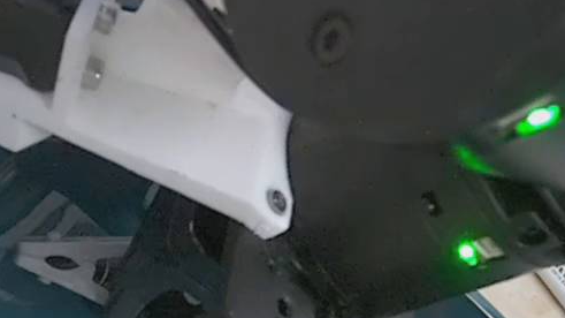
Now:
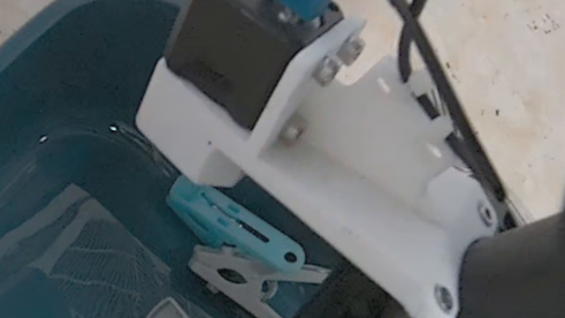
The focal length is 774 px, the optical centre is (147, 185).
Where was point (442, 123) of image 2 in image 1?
moved
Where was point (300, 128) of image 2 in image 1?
moved
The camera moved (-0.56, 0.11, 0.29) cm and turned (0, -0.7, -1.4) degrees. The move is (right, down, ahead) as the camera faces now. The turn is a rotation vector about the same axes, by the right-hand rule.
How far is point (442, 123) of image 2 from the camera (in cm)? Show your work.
Match in image 1: it moved, so can't triangulate
Depth by eye ~ 17.8 cm
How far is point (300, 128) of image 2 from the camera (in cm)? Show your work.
Match in image 1: it moved, so can't triangulate
Depth by eye ~ 18.5 cm
